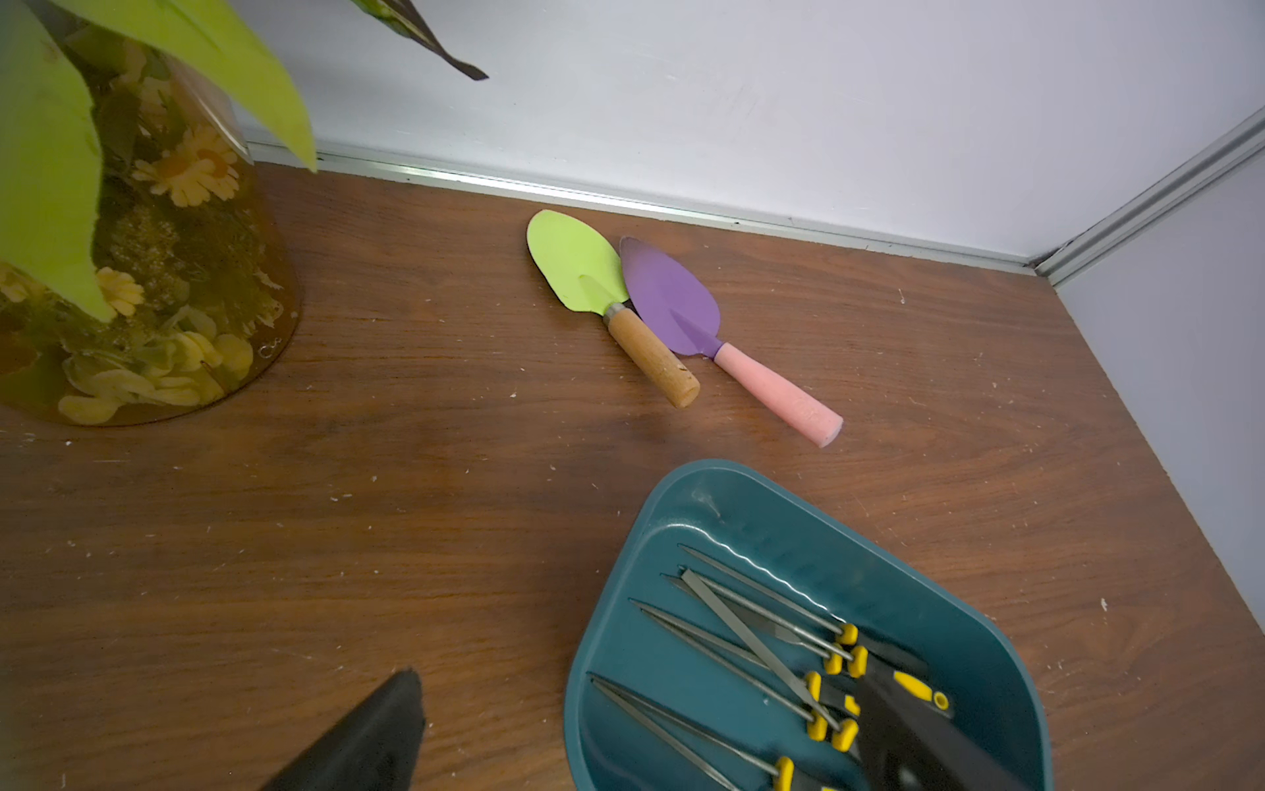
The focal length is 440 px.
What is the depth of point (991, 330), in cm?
50.5
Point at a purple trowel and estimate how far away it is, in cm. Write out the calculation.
Pixel: (678, 308)
Opposite edges: (620, 252), (821, 446)
Apparent size = √((821 − 620)² + (446 − 252)²) = 279 px
True size ≈ 20.6 cm
Depth = focal length × true size ÷ apparent size = 440 × 20.6 ÷ 279 = 32.5 cm
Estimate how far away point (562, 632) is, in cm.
24.5
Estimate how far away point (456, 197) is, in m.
0.34
